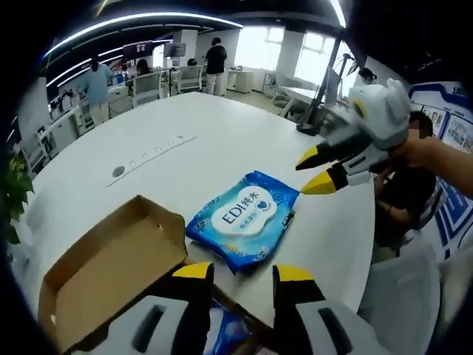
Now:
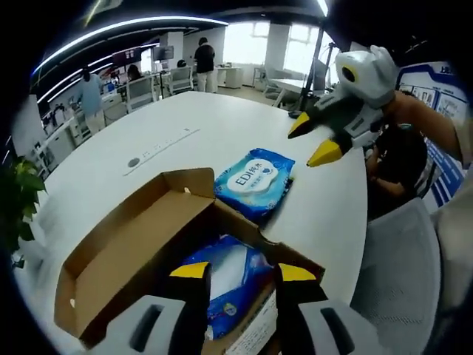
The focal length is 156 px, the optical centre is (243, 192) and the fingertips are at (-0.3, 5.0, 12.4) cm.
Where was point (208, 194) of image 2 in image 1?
[180, 244]
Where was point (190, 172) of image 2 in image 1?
[162, 212]
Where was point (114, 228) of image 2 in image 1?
[90, 251]
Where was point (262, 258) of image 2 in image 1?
[242, 325]
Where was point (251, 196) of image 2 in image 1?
[239, 240]
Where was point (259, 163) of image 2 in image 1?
[255, 193]
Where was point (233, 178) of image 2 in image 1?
[219, 212]
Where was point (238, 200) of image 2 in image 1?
[222, 247]
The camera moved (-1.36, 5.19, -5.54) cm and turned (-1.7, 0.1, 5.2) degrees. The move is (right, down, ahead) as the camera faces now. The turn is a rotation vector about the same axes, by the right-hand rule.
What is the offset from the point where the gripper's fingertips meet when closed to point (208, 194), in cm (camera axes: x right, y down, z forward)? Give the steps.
In image 1: (180, 244)
Lens distortion: too large to triangulate
Depth by eye ≈ 19.6 cm
Right of the camera = (x - centre x) · depth / focal length = (208 - 243) · 19.6 / 156 = -4.4 cm
Down from the camera = (y - centre y) · depth / focal length = (194 - 192) · 19.6 / 156 = 0.3 cm
From the fingertips = (right, down, depth) - fingertips = (-4.4, 0.3, 19.6) - (-0.3, 5.0, 12.4) = (-4.1, -4.7, 7.2) cm
If I closed now, would that point be between the fingertips? no
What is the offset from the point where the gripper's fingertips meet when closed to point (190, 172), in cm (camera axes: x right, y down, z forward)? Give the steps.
In image 1: (162, 212)
Lens distortion: small
Without the rotation = (162, 212) rotated by (1.7, -0.1, -5.2) degrees = (164, 215)
Parallax in y = 215 - 172 = 43 px
Pixels from centre = 215 - 192 = 23 px
Depth = (focal length · move down - pixels from centre · move ahead) / parallax = (156 · 5.19 - 23 · (-5.54)) / 43 = (809.64 - (-127.42)) / 43 = 937.06 / 43 = 21.8 cm
Right of the camera ≈ -7.8 cm
Down from the camera ≈ -3.0 cm
From the fingertips = (right, down, depth) - fingertips = (-7.8, -3.0, 21.8) - (-0.3, 5.0, 12.4) = (-7.5, -8.0, 9.4) cm
If I closed now, would that point be between the fingertips? no
